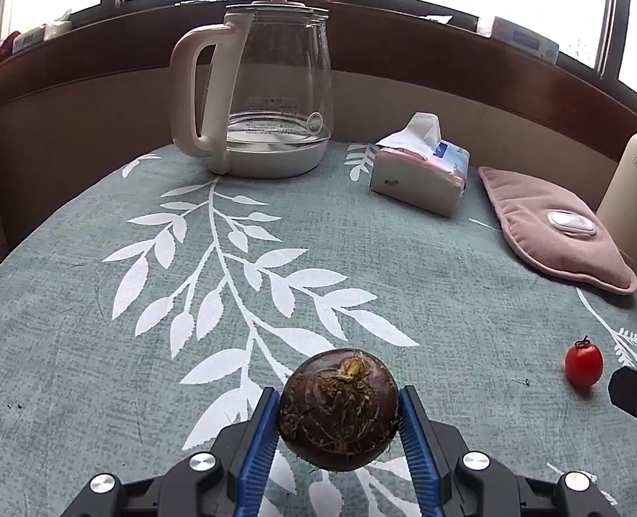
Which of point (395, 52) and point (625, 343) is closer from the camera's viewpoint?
point (625, 343)

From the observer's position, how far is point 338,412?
0.324 ft

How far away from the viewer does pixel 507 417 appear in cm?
15.1

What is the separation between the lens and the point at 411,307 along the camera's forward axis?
0.215 m

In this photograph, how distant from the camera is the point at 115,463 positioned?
0.354ft

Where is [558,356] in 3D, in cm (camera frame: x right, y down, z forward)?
(16.6, 6.2, 19.2)

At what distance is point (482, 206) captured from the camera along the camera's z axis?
14.82 inches

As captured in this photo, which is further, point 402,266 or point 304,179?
point 304,179

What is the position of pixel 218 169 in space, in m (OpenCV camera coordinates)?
(-0.105, -0.096, 0.351)

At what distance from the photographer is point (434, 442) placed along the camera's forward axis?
7.9 centimetres

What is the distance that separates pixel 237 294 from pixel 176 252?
0.196ft

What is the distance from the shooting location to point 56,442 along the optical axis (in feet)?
0.348

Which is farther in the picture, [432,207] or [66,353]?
[432,207]

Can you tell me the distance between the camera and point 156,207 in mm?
269

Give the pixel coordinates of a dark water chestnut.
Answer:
(340, 411)

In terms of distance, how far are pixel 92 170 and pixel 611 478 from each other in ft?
2.715

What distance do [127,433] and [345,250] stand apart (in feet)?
0.603

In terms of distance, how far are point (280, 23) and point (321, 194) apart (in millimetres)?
183
